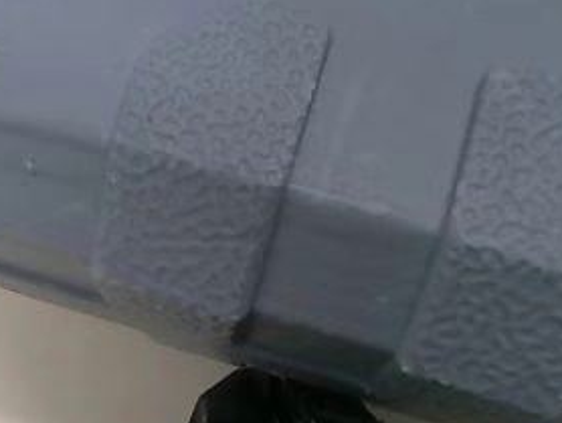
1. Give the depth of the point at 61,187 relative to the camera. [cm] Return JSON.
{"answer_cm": 6}
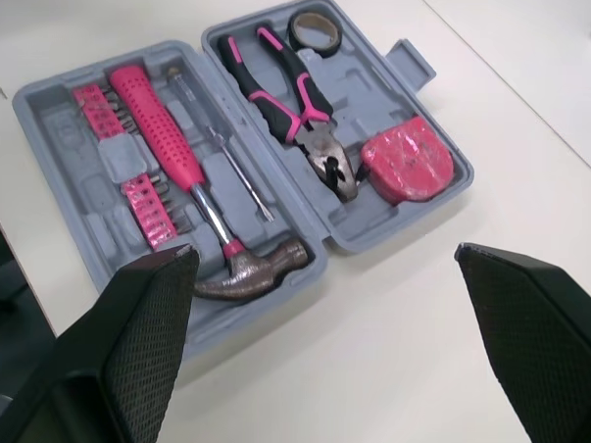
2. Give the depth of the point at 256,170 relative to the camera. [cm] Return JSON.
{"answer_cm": 25}
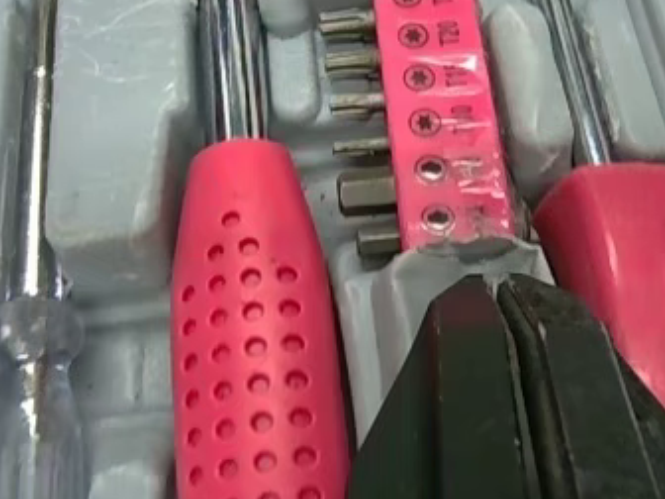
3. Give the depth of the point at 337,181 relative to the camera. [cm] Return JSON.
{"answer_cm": 11}
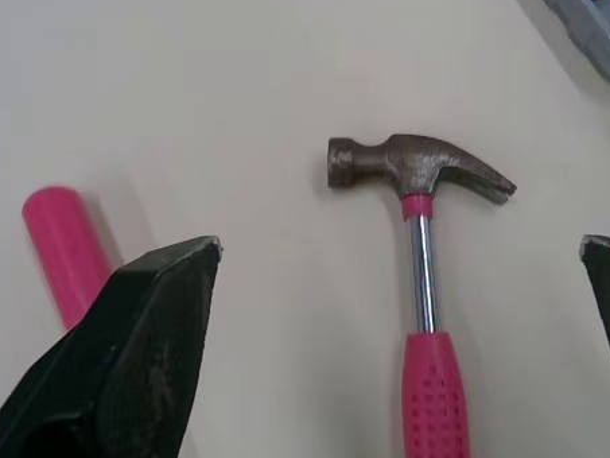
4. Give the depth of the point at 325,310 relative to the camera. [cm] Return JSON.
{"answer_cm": 20}
